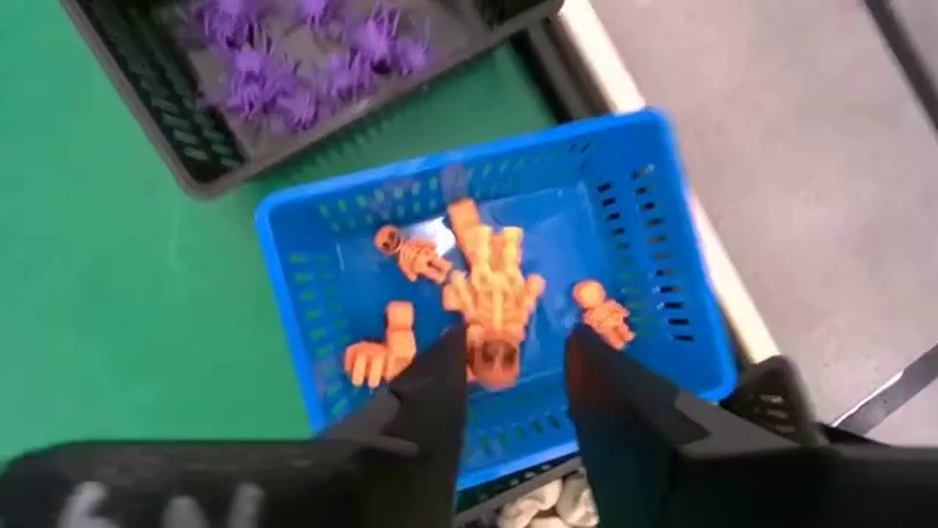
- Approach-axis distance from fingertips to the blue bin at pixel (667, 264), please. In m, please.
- About 0.088 m
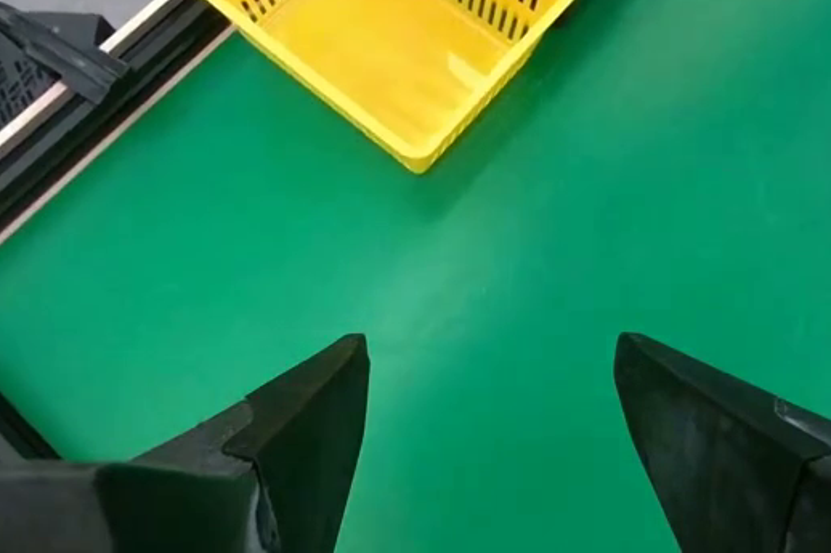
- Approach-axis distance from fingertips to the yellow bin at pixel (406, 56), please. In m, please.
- About 0.193 m
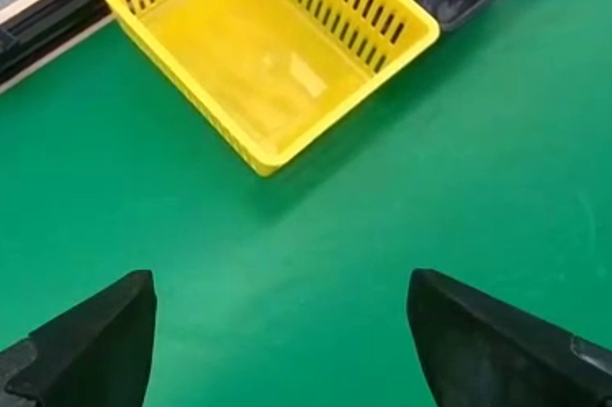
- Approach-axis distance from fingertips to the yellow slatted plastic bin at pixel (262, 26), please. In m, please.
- About 0.229 m
